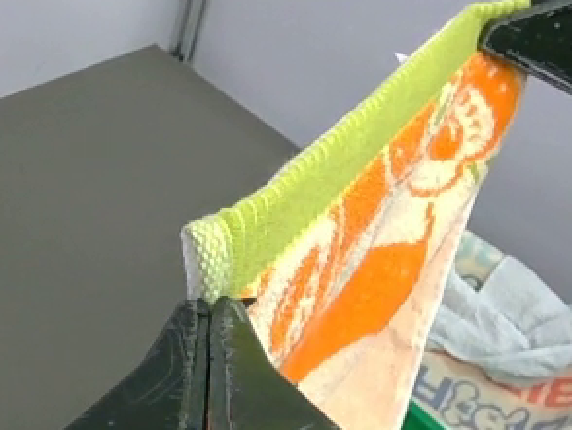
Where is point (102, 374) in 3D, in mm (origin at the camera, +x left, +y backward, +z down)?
(165, -664, 143)

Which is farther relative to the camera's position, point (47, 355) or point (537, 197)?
point (537, 197)

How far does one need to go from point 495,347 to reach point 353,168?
0.621m

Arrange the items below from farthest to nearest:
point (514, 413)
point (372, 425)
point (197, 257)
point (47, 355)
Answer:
point (514, 413), point (47, 355), point (372, 425), point (197, 257)

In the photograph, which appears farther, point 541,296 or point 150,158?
point 150,158

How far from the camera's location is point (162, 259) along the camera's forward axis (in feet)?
2.586

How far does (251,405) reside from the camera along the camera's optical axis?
0.304 ft

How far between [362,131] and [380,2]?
0.760 metres

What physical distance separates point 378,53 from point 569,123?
240mm

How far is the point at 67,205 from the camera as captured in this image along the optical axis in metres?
0.801

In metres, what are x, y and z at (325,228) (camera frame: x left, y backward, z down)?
(-0.009, -0.190, 0.003)

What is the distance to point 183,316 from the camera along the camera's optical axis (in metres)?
0.133

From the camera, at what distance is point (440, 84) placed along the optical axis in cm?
27.6

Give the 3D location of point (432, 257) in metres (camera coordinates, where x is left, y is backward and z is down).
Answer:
(-0.062, -0.336, 0.019)

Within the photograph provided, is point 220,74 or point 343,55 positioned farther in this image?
point 220,74

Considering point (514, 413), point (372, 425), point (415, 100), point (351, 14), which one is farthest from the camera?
point (351, 14)

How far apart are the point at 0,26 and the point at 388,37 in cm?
45.9

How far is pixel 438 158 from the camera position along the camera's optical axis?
0.309m

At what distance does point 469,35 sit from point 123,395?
0.789 ft

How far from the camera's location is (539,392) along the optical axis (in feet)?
2.533

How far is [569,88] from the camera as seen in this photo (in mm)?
315

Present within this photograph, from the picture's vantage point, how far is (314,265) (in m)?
0.186

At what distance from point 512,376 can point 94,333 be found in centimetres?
41.1
